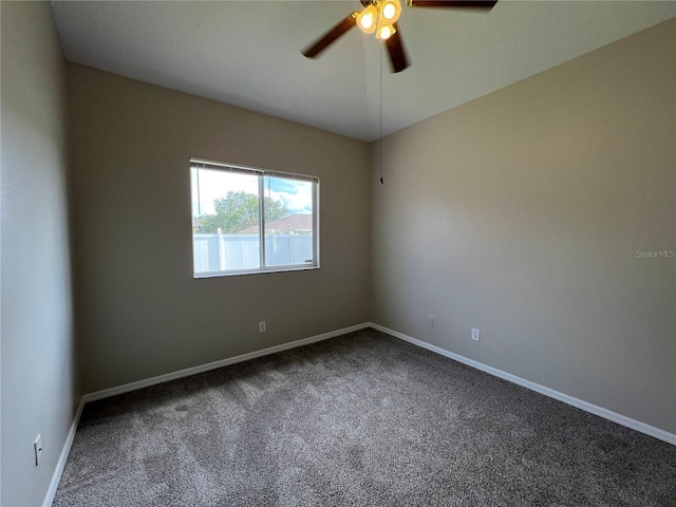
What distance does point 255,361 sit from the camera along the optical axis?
294cm

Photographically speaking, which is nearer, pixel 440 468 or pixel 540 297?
pixel 440 468

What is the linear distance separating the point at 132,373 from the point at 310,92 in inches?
115

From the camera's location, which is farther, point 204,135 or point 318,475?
point 204,135

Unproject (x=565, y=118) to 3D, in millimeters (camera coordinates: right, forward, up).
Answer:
(1749, 2166, 1035)

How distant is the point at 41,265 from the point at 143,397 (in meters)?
1.40

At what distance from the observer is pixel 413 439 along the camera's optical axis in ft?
5.92

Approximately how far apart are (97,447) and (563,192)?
3.68m

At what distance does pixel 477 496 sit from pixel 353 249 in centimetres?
277

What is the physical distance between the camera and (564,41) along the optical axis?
1.91m

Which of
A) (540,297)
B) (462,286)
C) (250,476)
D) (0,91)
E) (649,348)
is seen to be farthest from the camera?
(462,286)

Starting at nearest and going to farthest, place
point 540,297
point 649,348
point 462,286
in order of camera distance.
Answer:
point 649,348 → point 540,297 → point 462,286

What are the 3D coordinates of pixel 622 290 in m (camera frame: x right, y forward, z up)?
(1.98, 1.96, -0.26)

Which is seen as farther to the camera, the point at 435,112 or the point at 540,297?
the point at 435,112

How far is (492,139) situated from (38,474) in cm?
369

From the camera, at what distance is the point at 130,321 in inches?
93.7

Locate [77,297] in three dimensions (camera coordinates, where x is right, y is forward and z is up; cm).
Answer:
(-199, 216, -34)

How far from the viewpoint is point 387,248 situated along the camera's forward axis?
3721mm

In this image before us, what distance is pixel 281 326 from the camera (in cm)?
323

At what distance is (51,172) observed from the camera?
5.32 ft

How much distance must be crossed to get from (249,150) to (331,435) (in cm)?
265

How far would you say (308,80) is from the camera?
2.39 meters

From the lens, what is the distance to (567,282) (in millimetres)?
2211
